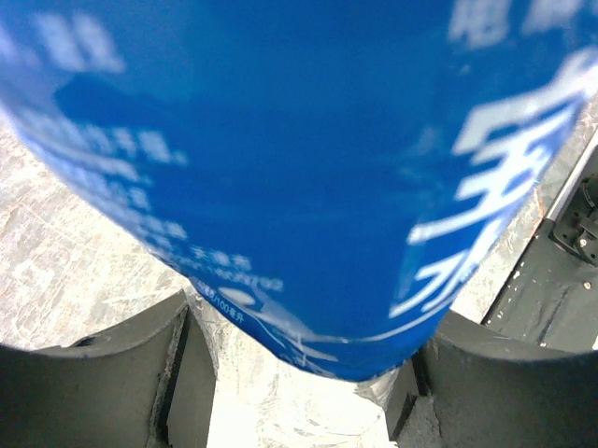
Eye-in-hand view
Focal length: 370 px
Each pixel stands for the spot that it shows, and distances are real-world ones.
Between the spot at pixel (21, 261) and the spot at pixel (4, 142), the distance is 15.9 centimetres.
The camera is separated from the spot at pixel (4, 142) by 43.8 centimetres.
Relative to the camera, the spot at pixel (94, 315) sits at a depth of 38.0 centimetres.
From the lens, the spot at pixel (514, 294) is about 43.4 centimetres away.
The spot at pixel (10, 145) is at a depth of 43.8 centimetres.
